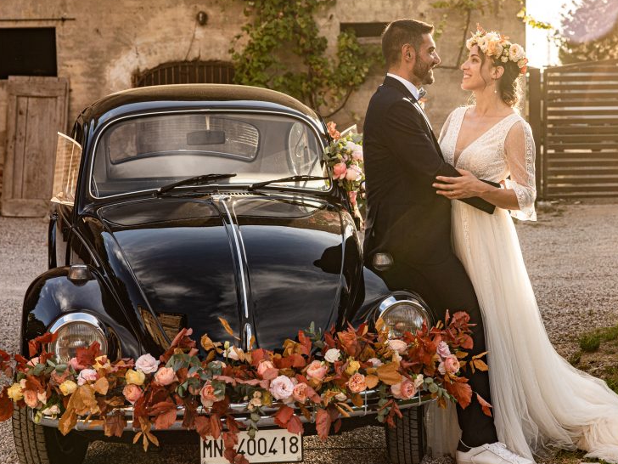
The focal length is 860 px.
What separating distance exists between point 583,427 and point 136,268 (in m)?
2.38

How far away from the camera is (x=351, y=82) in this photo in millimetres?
12962

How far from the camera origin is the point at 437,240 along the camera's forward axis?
4.34 m

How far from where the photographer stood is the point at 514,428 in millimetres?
4240

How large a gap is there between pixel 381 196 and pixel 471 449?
1.32 meters

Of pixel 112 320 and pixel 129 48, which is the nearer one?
pixel 112 320

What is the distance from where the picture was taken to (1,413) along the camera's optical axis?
360cm

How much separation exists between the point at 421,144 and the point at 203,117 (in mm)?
1555

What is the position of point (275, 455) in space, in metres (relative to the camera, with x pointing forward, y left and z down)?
(3.58, 0.14, 0.91)

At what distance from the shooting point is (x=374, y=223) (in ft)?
14.5

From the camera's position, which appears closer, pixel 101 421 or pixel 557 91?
pixel 101 421

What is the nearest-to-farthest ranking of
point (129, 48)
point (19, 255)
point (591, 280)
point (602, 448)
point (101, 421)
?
point (101, 421), point (602, 448), point (591, 280), point (19, 255), point (129, 48)

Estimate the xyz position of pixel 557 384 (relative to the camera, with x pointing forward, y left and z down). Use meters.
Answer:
(4.43, -1.28, 0.79)

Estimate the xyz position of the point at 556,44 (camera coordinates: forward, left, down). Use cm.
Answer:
(3813, -1111, -841)

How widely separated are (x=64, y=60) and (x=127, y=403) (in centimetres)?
1109

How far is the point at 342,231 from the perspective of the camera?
15.1 ft

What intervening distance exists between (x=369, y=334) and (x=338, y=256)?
674mm

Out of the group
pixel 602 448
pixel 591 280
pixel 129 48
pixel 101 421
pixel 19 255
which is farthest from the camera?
pixel 129 48

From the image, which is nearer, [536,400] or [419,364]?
[419,364]

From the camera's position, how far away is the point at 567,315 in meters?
6.96

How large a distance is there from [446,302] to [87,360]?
1.77 metres

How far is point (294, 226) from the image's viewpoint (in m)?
4.48

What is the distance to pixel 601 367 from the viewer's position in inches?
217
